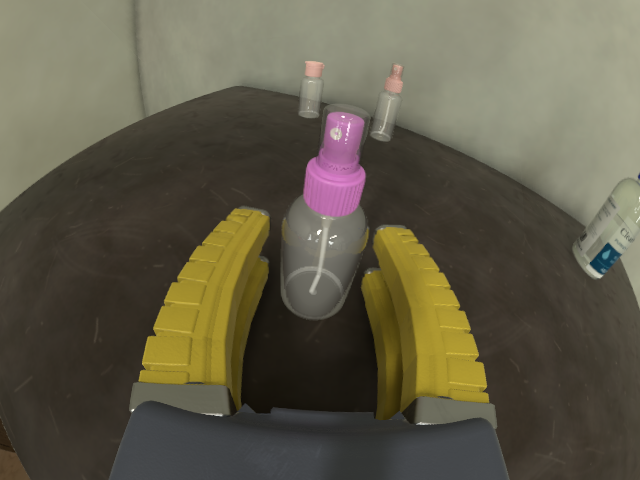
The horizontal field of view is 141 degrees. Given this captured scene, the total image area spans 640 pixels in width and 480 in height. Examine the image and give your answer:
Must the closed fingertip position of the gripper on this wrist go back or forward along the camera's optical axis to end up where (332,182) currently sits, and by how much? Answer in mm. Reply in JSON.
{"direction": "back", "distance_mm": 55}

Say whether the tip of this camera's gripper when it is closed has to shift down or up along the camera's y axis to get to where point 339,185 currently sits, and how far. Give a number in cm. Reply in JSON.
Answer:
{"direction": "up", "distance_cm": 2.8}

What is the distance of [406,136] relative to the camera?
0.38 m

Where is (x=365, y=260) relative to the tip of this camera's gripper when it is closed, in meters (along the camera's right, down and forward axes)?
(0.034, 0.007, 0.042)

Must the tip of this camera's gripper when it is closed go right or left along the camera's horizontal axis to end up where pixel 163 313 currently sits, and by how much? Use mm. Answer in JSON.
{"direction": "left", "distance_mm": 47}

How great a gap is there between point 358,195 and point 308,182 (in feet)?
0.07

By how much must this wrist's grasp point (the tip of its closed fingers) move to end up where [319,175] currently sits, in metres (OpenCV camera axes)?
(0.000, -0.032, -0.053)

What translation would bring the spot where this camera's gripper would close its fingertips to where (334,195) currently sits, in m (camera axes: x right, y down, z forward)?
(0.006, -0.025, -0.052)

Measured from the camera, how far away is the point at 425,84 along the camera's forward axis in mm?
347

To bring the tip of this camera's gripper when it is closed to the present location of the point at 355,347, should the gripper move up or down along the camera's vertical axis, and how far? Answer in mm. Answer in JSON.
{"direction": "down", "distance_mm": 54}

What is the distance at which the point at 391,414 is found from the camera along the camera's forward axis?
0.256 feet

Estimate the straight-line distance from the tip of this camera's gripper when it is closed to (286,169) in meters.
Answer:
0.15

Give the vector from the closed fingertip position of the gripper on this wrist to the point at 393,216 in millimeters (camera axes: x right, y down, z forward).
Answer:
(67, -30, 83)

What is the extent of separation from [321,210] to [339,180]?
1.5cm

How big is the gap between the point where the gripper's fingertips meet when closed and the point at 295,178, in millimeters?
128

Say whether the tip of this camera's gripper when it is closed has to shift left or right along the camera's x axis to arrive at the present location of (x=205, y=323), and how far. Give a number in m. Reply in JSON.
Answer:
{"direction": "left", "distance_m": 0.033}

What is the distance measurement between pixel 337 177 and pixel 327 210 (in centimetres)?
1.4

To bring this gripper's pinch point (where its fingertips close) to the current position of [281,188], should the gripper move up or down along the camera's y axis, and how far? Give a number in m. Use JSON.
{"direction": "up", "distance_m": 0.056}

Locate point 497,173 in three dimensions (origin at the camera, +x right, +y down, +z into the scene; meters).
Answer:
(0.296, -0.111, 0.355)

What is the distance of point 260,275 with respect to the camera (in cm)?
13.8
